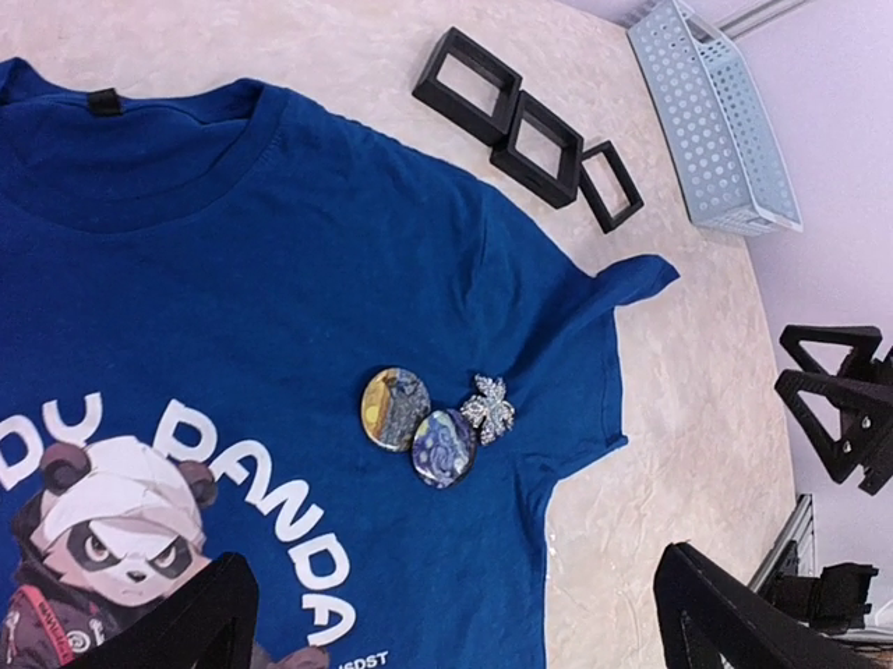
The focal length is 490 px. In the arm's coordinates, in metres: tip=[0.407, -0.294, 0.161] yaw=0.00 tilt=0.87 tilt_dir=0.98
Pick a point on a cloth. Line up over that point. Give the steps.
Cloth: at (225, 254)
Where the gripper would land: (274, 506)
Gap right in the picture: about -0.035 m
Gap up in the picture: about 0.118 m
Picture right, in the arm's axes = (cos(yaw), sin(yaw)) = (cos(0.00), sin(0.00)) = (1.000, 0.000)
Picture up, in the arm's axes = (-sin(yaw), cos(yaw)) = (0.000, 1.000)
Move = gap right * picture right + gap up * picture up = -0.035 * (1.000, 0.000) + 0.118 * (0.000, 1.000) = (-0.035, 0.118) m
New position = tip + move = (0.407, -0.294) + (-0.035, 0.118) = (0.372, -0.176) m
Length of the move = sqrt((-0.035)^2 + 0.118^2) = 0.123 m
Already lined up (within 0.02 m)? 0.123 >= 0.02, so no
